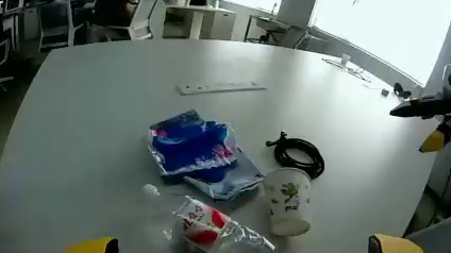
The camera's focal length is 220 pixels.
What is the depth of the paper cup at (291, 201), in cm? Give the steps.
Real size ≈ 5.9 cm
Edge pixels: (266, 201), (310, 201)
Apparent size = 310 - 266 = 44 px
Distance from the camera = focal length * real size / apparent size = 220 * 5.9 / 44 = 29.5 cm
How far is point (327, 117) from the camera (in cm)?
65.9
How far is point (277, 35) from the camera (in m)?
3.000
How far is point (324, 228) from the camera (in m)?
0.320
